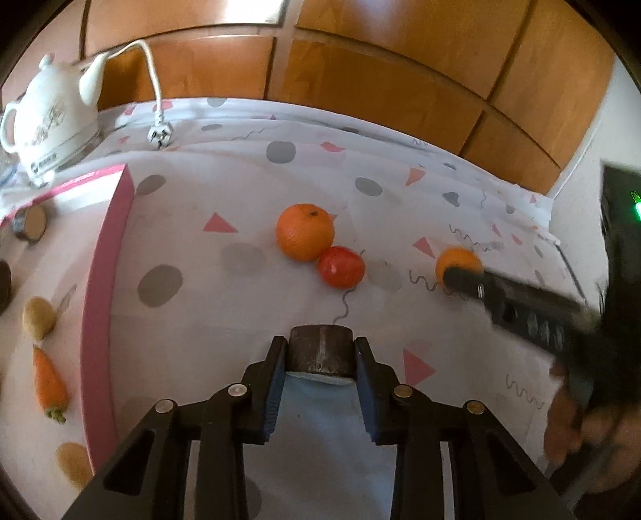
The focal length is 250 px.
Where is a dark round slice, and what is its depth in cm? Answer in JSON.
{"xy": [320, 349], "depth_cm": 10.2}
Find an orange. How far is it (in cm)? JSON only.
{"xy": [304, 231], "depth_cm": 14.9}
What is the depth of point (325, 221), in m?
0.155
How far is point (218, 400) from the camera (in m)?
0.070
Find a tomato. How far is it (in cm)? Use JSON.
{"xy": [341, 267], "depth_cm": 14.9}
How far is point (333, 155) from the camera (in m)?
0.241
